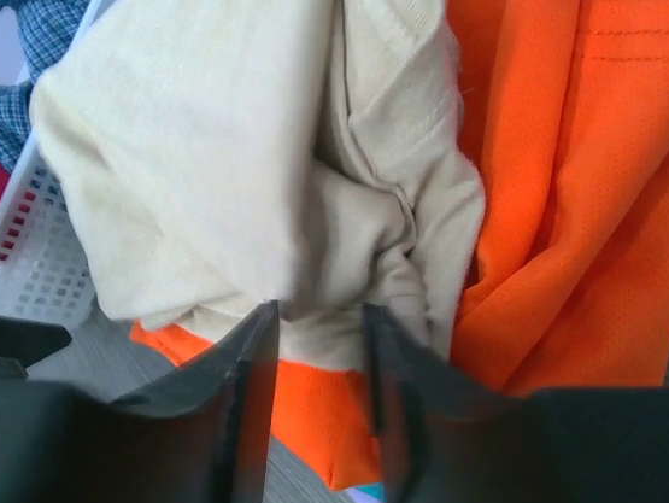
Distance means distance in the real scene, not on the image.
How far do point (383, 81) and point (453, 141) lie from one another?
0.026 metres

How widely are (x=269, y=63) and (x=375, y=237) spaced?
0.202ft

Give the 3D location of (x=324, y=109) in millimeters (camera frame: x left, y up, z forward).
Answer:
(3, 43, 145)

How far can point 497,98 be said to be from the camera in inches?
5.39

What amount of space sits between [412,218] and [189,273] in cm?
9.5

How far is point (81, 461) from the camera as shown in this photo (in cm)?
3.2

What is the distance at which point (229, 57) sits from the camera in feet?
0.501

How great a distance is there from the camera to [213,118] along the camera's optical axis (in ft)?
0.508

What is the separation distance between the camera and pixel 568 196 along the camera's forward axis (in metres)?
0.124

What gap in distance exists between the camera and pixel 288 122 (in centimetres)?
13.8

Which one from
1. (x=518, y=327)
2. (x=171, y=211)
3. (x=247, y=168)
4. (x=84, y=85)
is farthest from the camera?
(x=84, y=85)

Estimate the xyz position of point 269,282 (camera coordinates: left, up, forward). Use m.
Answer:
(0.020, -0.010, 0.147)

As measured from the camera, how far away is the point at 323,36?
140mm

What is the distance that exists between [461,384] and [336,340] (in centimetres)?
7.5

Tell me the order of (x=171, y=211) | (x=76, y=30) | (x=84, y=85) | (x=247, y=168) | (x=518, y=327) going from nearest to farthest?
(x=518, y=327) < (x=247, y=168) < (x=171, y=211) < (x=84, y=85) < (x=76, y=30)

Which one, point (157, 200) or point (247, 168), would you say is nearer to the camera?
point (247, 168)

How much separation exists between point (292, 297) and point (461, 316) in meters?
0.050

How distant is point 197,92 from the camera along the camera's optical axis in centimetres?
16.0

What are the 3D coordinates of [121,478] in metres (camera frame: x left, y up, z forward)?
(0.014, -0.015, 0.030)

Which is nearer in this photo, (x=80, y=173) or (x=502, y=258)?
(x=502, y=258)

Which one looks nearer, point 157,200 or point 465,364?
point 465,364

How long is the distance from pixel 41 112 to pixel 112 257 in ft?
0.238

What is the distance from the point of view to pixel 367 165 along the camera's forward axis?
0.474 ft
